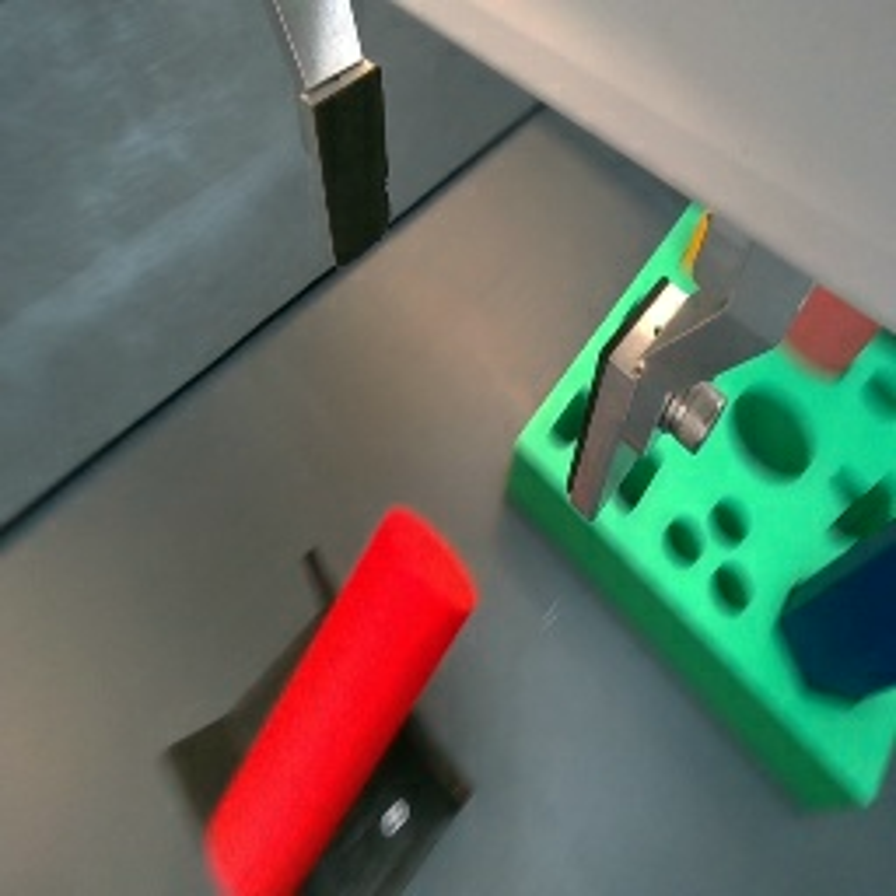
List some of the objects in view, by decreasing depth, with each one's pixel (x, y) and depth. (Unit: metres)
1. red block: [827, 334], 0.349 m
2. green block with holes: [705, 551], 0.318 m
3. black plastic holder: [414, 792], 0.302 m
4. dark blue block: [838, 628], 0.263 m
5. red cylinder: [407, 596], 0.220 m

